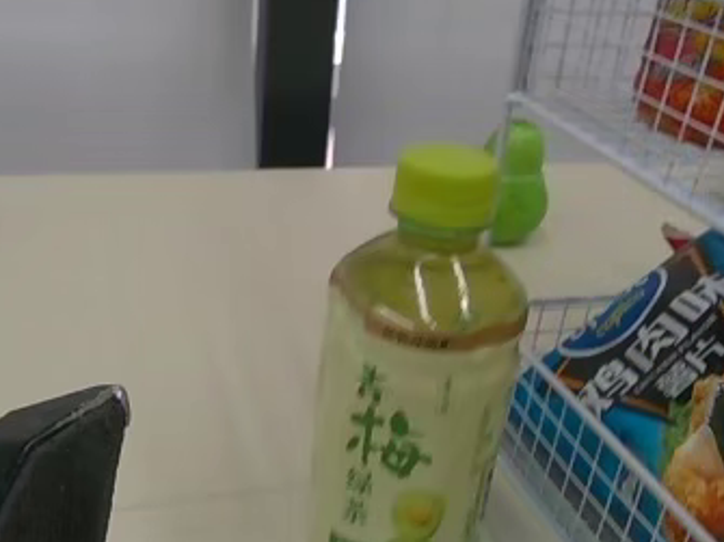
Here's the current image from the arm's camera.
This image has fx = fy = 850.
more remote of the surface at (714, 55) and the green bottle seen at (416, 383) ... The surface at (714, 55).
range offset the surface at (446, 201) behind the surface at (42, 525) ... 166 mm.
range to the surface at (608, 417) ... 311 mm.
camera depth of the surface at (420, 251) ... 251 mm.
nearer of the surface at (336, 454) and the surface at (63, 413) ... The surface at (63, 413).
